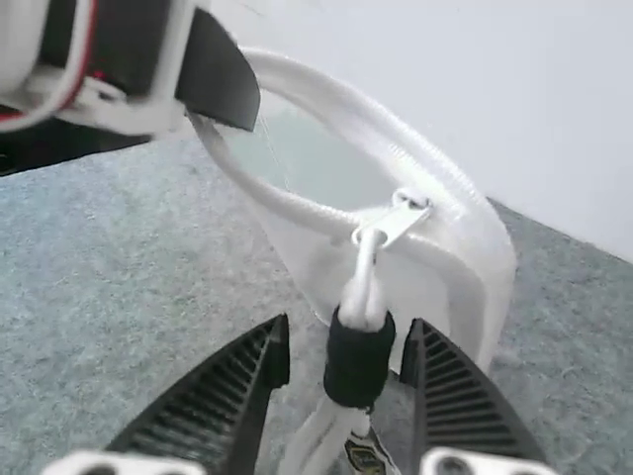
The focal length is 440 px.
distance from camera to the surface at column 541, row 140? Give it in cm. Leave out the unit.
40.9

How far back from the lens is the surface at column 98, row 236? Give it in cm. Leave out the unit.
36.9

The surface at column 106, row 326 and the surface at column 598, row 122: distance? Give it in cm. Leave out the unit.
41.0

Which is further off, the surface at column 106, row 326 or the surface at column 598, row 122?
surface at column 598, row 122

